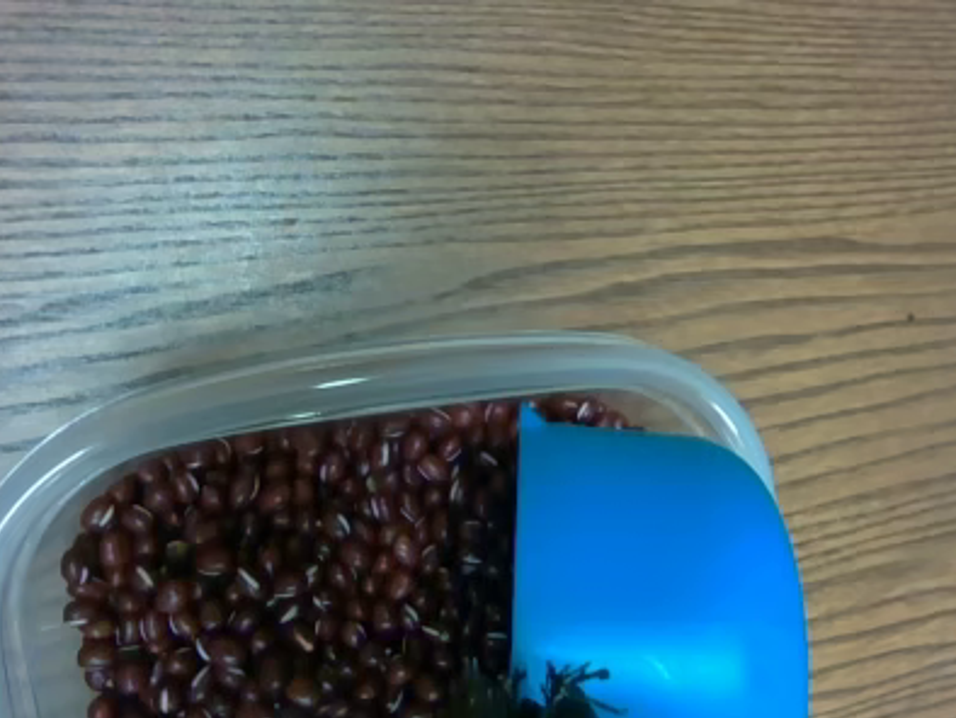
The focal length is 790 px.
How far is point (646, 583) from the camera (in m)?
0.113
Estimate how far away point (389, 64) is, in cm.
21.0
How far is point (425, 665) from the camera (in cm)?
17.8
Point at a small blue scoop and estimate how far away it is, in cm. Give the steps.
Pixel: (656, 573)
Edge pixels: (512, 636), (803, 646)
Apparent size = sqrt((803 - 512)^2 + (646 - 636)^2) = 291 px
Actual size ≈ 4.1 cm
Depth = focal length * actual size / apparent size = 790 * 4.1 / 291 = 11.1 cm
